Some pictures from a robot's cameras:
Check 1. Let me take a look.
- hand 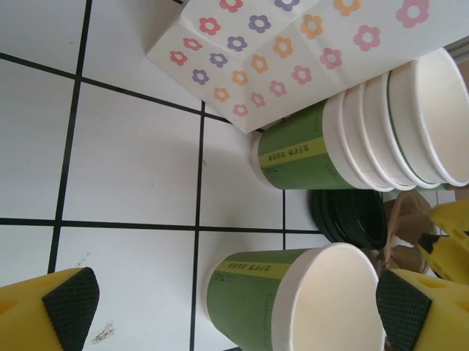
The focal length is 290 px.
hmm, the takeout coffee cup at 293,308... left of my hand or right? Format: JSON {"estimate": "right"}
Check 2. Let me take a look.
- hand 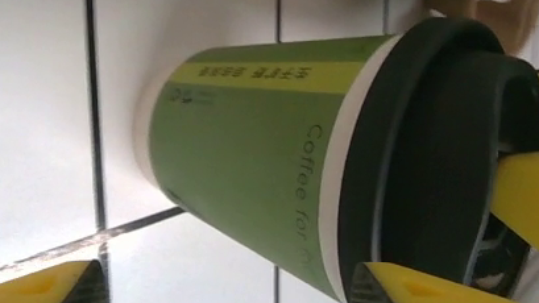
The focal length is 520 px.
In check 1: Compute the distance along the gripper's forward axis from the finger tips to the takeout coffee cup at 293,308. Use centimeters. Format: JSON {"estimate_cm": 2.8}
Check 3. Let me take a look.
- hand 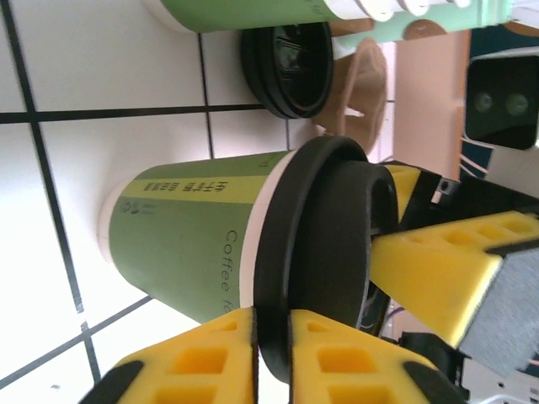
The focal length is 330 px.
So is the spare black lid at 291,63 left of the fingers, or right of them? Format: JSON {"estimate": "right"}
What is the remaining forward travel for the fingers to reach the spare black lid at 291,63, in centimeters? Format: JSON {"estimate_cm": 20.7}
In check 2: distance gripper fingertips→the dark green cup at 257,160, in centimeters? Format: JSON {"estimate_cm": 5.2}
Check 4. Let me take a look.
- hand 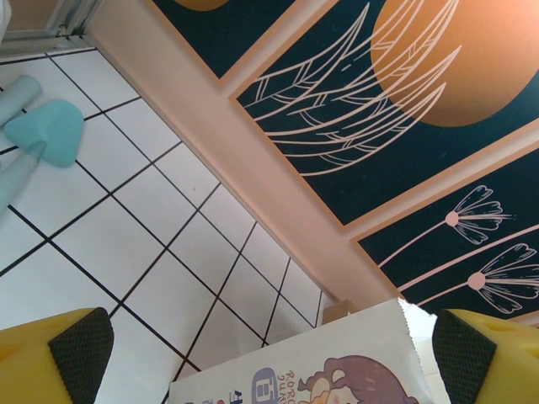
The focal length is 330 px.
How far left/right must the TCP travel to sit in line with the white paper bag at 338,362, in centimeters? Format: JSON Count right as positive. {"right_cm": 4.6}
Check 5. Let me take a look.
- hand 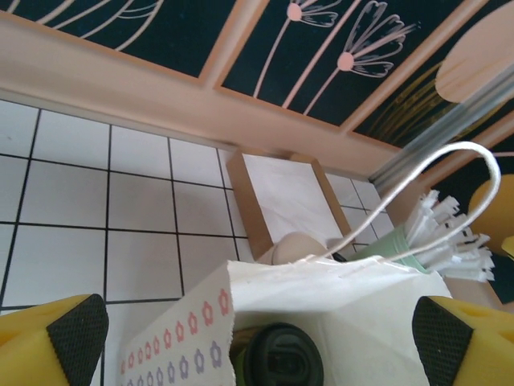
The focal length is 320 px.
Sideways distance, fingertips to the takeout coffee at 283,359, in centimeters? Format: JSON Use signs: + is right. {"right_cm": 2.6}
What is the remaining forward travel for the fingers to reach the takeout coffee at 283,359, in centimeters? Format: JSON {"estimate_cm": 14.4}
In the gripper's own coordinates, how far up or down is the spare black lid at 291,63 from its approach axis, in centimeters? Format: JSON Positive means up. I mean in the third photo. {"up_cm": 5.6}
